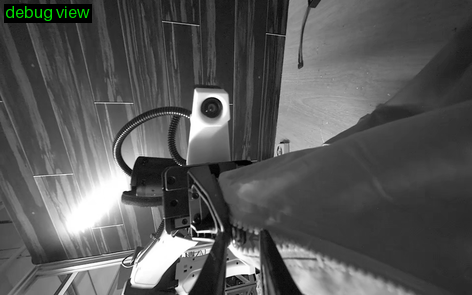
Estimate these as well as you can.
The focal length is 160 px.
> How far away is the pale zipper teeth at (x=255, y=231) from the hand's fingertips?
12 millimeters
